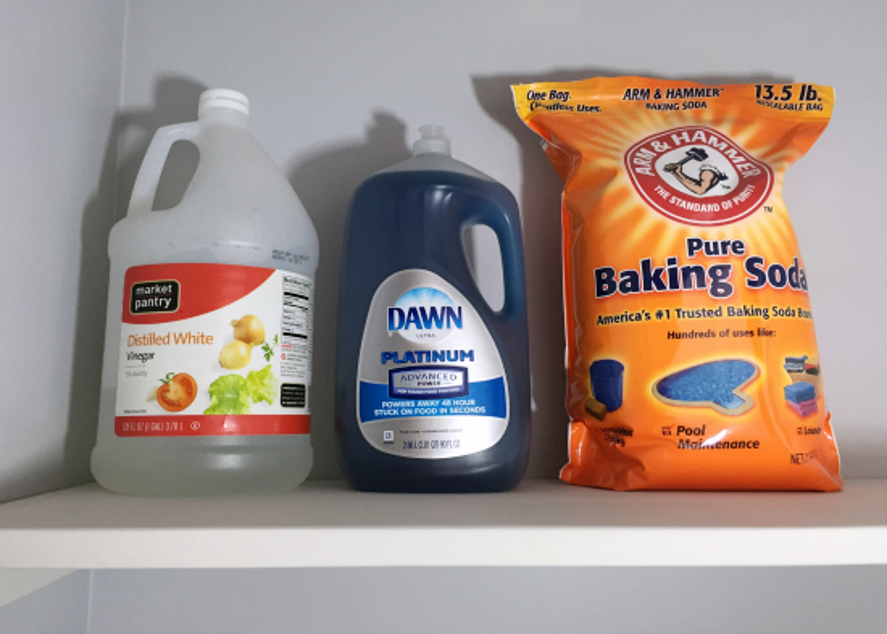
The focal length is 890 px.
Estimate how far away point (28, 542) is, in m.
0.51
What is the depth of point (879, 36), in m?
0.85
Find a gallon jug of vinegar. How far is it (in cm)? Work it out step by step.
Position in the image: (208, 323)
Endpoints: (195, 494), (228, 91)
Size in pixels = sqrt((228 - 195)^2 + (494 - 91)^2) = 404 px
Physical size: about 29.6 cm
Depth = focal length * physical size / size in pixels = 890 * 29.6 / 404 = 65.2 cm
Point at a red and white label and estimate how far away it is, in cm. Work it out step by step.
Position in the image: (213, 352)
Endpoints: (120, 362), (312, 339)
Size in pixels = sqrt((312 - 120)^2 + (362 - 339)^2) = 193 px
Physical size: about 13.8 cm
Depth = focal length * physical size / size in pixels = 890 * 13.8 / 193 = 63.6 cm
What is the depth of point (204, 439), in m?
0.64
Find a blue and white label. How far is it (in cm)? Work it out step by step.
Position in the image: (429, 371)
Endpoints: (403, 271), (449, 457)
Size in pixels = sqrt((449 - 403)^2 + (457 - 271)^2) = 192 px
Physical size: about 14.4 cm
Depth = focal length * physical size / size in pixels = 890 * 14.4 / 192 = 66.8 cm
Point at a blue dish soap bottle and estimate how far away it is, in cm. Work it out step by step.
Position in the image: (429, 333)
Endpoints: (426, 126), (436, 491)
Size in pixels = sqrt((436 - 426)^2 + (491 - 126)^2) = 365 px
Physical size: about 28.0 cm
Depth = focal length * physical size / size in pixels = 890 * 28.0 / 365 = 68.3 cm
